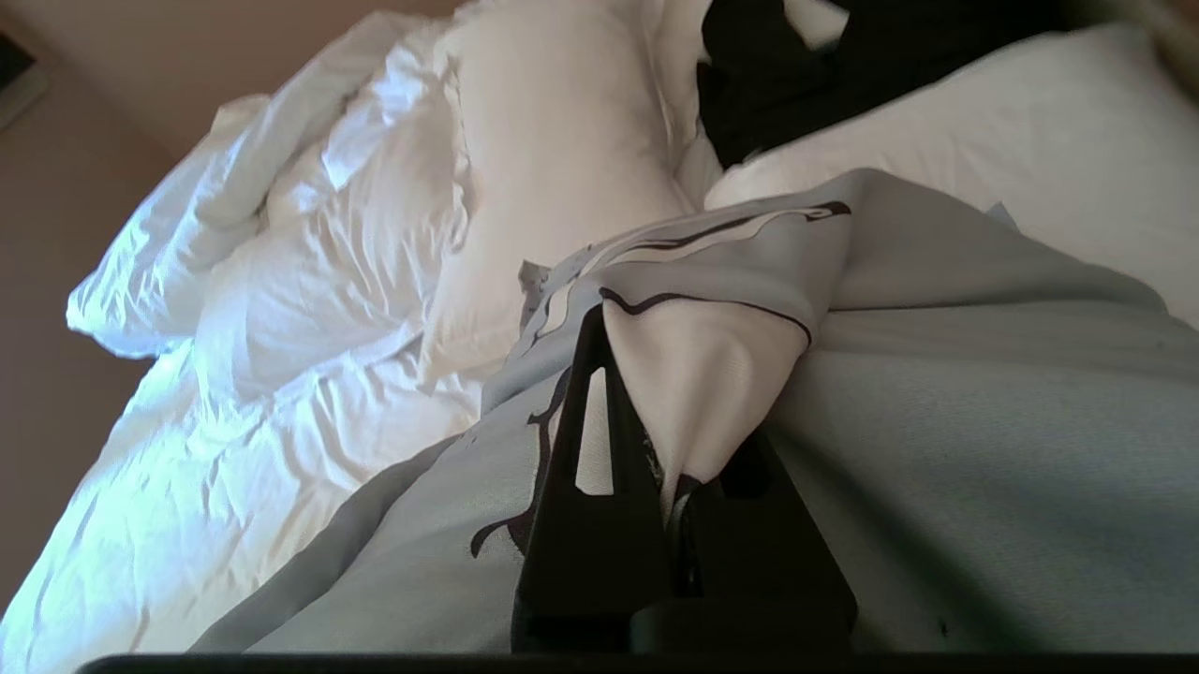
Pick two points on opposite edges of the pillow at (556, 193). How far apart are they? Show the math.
Physical span: about 31.3 cm
Edge pixels: (472, 188), (686, 201)
Span in pixels = sqrt((686 - 472)^2 + (201 - 188)^2) = 214 px
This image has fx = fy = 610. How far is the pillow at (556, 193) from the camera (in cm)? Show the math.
Depth = focal length * physical span / span in pixels = 610 * 31.3 / 214 = 89.2 cm
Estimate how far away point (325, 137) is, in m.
1.502
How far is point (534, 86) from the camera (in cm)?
93.6
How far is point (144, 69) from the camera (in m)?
2.334
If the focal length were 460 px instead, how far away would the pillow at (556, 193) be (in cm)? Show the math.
Depth = focal length * physical span / span in pixels = 460 * 31.3 / 214 = 67.3 cm
